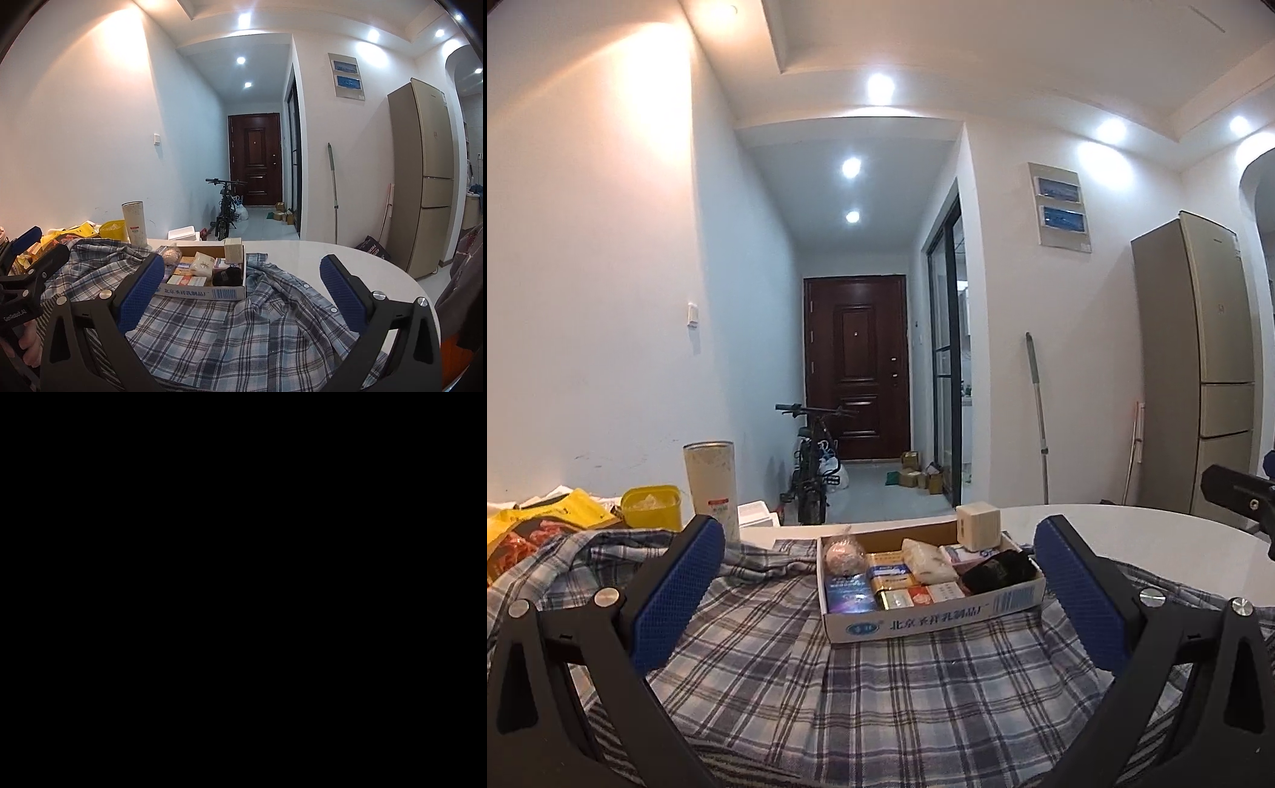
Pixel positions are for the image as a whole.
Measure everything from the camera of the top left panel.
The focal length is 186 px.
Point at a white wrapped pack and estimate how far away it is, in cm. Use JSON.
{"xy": [203, 262], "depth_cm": 43.1}
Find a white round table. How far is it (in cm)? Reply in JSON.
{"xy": [347, 256], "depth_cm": 48.3}
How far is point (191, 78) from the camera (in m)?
1.93
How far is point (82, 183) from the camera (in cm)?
69.8
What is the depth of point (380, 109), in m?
1.25
